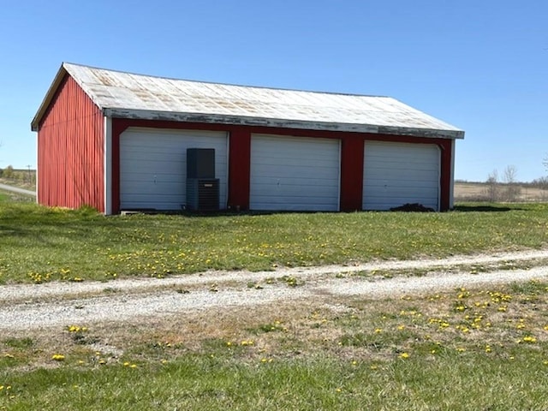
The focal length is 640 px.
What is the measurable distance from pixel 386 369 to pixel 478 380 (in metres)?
0.75

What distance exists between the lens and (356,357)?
5.95 metres

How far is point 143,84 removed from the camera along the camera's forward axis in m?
23.8

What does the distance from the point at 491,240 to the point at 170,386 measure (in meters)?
11.8

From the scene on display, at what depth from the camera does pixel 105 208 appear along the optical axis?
750 inches

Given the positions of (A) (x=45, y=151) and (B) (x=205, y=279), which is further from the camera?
(A) (x=45, y=151)

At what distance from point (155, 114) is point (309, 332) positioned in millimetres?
13625

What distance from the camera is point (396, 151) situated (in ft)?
78.8

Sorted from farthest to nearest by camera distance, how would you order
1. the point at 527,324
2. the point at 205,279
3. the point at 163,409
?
1. the point at 205,279
2. the point at 527,324
3. the point at 163,409

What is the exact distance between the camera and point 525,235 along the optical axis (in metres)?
15.9

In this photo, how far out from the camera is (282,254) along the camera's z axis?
1213 cm

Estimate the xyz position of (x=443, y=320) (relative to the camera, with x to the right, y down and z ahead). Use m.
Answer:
(1.94, 1.32, 7.36)

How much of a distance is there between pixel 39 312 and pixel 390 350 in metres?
3.95

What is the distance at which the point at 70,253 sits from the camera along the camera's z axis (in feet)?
38.0

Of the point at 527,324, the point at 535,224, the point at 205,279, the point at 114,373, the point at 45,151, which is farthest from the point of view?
the point at 45,151

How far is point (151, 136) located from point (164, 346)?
14.5 m

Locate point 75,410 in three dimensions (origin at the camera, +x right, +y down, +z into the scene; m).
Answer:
(-1.31, 1.36, 4.26)

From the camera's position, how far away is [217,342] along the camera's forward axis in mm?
6242

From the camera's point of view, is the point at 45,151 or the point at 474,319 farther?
the point at 45,151

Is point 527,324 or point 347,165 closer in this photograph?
point 527,324

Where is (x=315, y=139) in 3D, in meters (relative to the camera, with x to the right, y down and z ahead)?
(1.45, -2.28, 22.45)

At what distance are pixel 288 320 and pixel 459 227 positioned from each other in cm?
1123

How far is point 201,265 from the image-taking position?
10.8 metres
